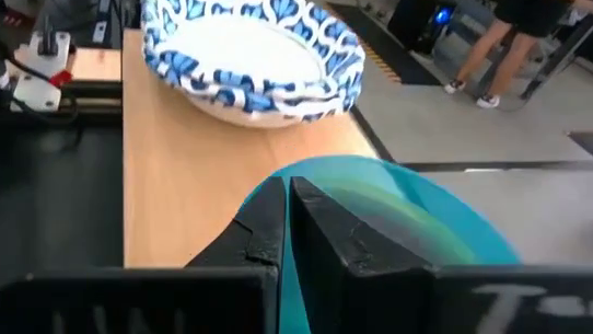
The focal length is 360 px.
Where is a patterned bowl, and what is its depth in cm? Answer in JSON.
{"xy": [259, 56], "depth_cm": 32.1}
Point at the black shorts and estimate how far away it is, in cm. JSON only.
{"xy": [530, 9], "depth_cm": 214.6}
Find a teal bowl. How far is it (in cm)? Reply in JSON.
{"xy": [408, 207], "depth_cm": 17.3}
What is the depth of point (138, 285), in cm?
3.4
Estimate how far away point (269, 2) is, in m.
0.335
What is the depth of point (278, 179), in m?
0.103
